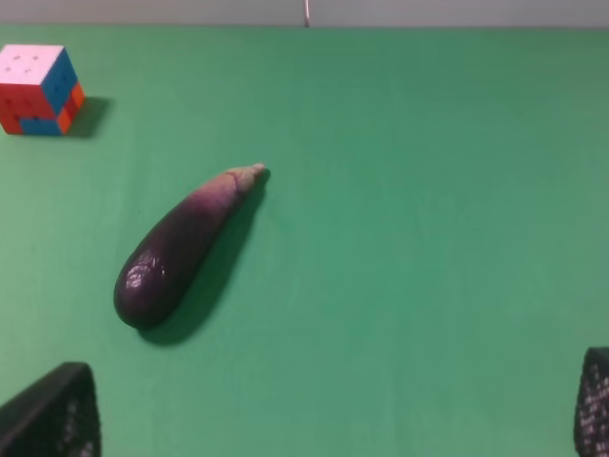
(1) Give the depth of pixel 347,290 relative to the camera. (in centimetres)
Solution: Pixel 347,290 sits about 42 cm away.
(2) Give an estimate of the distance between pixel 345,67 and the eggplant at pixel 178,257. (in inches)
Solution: ~11 in
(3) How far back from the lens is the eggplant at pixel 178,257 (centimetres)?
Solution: Its depth is about 41 cm.
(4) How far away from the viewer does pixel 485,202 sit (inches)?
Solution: I'd estimate 19 in.
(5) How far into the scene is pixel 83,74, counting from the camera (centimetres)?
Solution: About 61 cm from the camera.
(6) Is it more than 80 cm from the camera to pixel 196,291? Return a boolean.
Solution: false
